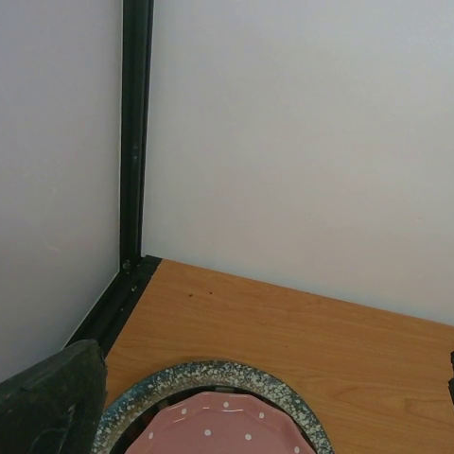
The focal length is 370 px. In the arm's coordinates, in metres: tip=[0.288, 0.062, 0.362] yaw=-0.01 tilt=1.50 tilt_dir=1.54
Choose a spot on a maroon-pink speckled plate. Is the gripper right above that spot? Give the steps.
Maroon-pink speckled plate: pixel (210, 423)
Going straight down, the gripper lands: below the image
Error right in the image ≈ 0.001 m
Error up in the image ≈ 0.179 m
Image right, in the arm's axes = (cos(yaw), sin(yaw)) = (cos(-0.01), sin(-0.01)) = (1.000, -0.010)
Image up, in the arm's axes = (-sin(yaw), cos(yaw)) = (0.010, 1.000)
Move = error right × image right + error up × image up = 0.001 × (1.000, -0.010) + 0.179 × (0.010, 1.000) = (0.003, 0.179) m
New position = tip + move = (0.288, 0.062) + (0.003, 0.179) = (0.291, 0.241) m
Length of the move = √(0.003² + 0.179²) = 0.179 m
Lined up (within 0.02 m)? 0.179 ≥ 0.02, so no
